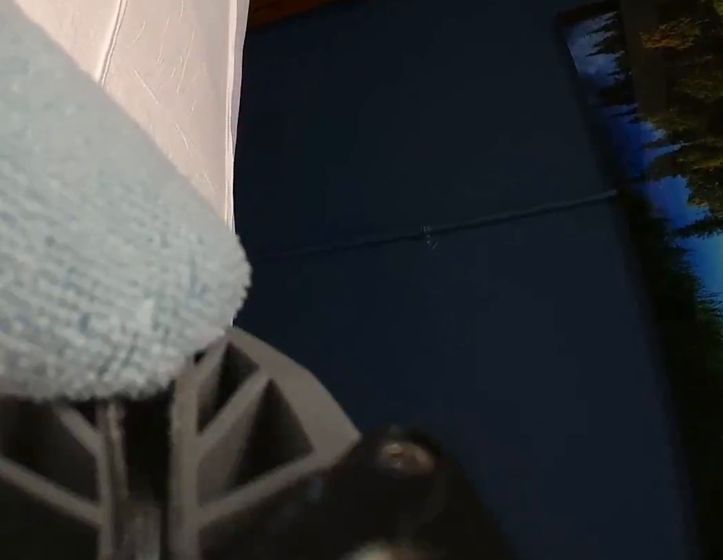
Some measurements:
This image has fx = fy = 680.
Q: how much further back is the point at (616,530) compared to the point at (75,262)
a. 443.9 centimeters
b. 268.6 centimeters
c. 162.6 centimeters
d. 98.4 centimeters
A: d
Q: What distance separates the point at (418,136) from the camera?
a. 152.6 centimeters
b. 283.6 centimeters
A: a
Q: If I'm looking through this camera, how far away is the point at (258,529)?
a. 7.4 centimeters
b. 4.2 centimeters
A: a
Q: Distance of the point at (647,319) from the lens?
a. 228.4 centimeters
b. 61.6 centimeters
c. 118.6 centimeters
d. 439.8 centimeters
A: c
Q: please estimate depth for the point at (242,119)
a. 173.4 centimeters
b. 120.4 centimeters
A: a
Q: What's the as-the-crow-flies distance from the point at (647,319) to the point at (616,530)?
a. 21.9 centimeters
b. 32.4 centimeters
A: b
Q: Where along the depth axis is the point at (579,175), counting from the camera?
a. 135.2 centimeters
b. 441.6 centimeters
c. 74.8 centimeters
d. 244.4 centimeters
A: a
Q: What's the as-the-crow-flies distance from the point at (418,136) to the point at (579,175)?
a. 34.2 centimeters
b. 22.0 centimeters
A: a
